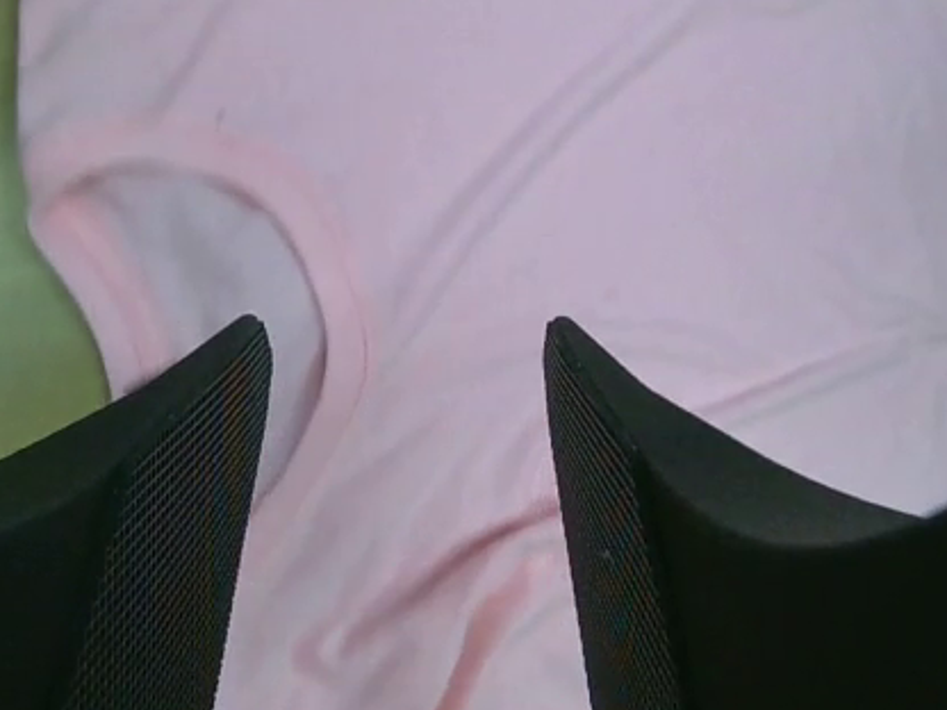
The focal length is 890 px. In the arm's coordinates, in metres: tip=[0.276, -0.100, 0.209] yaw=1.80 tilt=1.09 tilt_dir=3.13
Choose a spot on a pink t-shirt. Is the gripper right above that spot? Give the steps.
Pink t-shirt: at (429, 51)
Where the gripper would land: (202, 340)
Offset right in the picture ≈ 0.090 m
Offset up in the picture ≈ 0.123 m
Picture right, in the arm's axes = (cos(yaw), sin(yaw)) = (cos(1.80), sin(1.80)) = (-0.227, 0.974)
Picture up, in the arm's axes = (-sin(yaw), cos(yaw)) = (-0.974, -0.227)
Move = offset right * picture right + offset up * picture up = 0.090 * (-0.227, 0.974) + 0.123 * (-0.974, -0.227) = (-0.140, 0.060) m
New position = tip + move = (0.276, -0.100) + (-0.140, 0.060) = (0.136, -0.040) m
Distance to move = sqrt((-0.140)^2 + 0.060^2) = 0.152 m
Lined up (within 0.02 m)? 0.152 >= 0.02, so no
